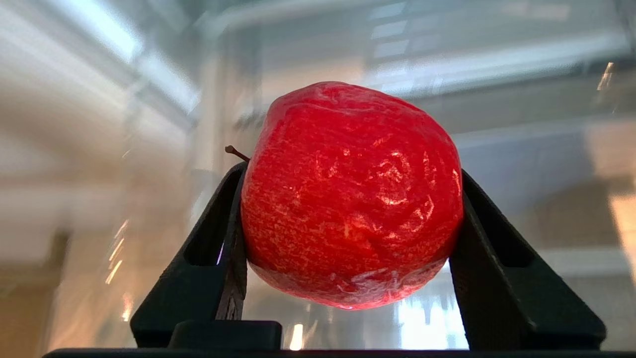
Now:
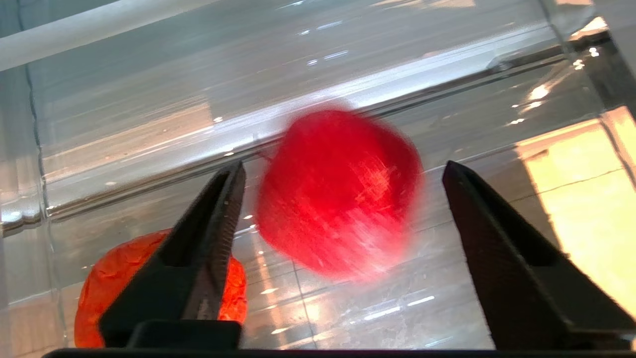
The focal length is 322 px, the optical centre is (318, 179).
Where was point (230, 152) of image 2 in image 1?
hidden
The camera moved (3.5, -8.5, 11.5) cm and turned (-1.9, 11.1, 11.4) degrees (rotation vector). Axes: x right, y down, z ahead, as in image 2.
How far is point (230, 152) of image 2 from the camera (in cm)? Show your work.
In image 1: hidden, so can't triangulate
Estimated depth ≈ 27.9 cm
